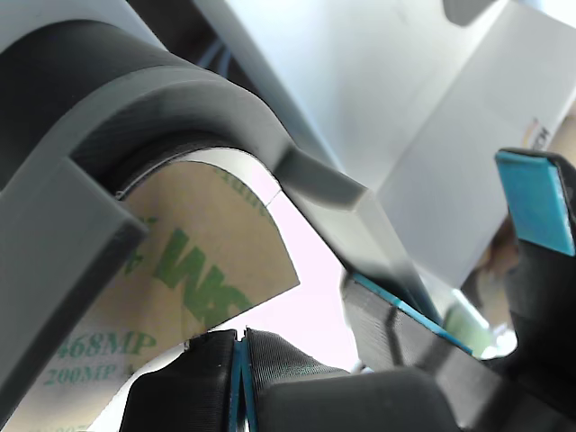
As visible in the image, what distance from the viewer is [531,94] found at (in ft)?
1.099

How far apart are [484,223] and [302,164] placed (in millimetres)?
213

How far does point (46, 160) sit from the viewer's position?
9.5 centimetres

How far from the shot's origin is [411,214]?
0.341 meters

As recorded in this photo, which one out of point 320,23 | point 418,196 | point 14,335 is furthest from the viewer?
point 418,196

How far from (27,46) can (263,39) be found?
13.3cm

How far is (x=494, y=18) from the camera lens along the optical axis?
14.30 inches

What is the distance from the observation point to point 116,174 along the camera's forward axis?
101 mm

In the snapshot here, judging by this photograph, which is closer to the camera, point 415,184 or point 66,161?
point 66,161

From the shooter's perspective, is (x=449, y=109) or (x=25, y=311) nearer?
(x=25, y=311)

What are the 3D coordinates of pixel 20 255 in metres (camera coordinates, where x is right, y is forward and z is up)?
(-0.043, 0.087, -0.004)

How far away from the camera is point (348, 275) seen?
0.551 ft

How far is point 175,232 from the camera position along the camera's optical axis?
111 millimetres

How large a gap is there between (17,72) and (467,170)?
26.8 centimetres

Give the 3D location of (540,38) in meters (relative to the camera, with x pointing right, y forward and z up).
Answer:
(0.153, 0.345, 0.121)

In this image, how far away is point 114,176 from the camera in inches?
3.98

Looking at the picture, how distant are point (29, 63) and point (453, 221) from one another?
0.256 m

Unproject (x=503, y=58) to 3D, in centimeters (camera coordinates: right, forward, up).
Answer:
(12.7, 35.1, 10.6)

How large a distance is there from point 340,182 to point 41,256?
6.4cm

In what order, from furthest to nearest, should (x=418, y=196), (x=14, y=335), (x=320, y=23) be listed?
(x=418, y=196), (x=320, y=23), (x=14, y=335)

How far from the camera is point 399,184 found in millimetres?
351

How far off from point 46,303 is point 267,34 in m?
0.187

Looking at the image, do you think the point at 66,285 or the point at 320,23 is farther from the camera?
the point at 320,23
